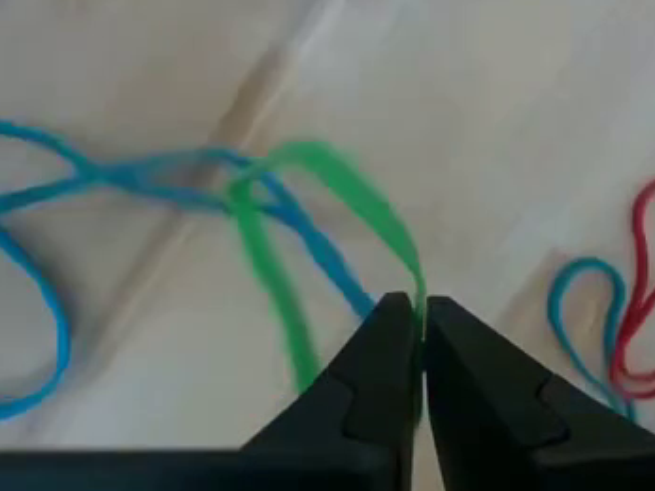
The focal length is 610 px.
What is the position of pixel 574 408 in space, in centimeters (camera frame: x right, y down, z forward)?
(2.7, 1.8, 6.5)

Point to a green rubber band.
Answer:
[270,261]

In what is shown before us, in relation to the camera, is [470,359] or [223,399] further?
[223,399]

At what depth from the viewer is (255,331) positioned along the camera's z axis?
0.566 ft

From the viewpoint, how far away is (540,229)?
182 mm

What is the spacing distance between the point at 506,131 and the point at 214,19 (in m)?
0.083

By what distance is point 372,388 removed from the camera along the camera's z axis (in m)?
0.071

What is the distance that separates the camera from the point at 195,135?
0.488 ft

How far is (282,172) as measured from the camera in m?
0.157

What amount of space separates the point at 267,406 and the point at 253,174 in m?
0.071

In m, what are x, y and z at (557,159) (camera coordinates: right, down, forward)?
(0.067, -0.025, 0.174)

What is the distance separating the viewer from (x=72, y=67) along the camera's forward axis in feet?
0.450

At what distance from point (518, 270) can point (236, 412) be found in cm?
9.4

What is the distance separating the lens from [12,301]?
154 millimetres

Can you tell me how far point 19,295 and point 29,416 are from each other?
35 millimetres

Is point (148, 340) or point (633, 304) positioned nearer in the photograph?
point (148, 340)

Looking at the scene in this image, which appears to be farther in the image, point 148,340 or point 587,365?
point 587,365

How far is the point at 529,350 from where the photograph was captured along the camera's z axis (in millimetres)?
199
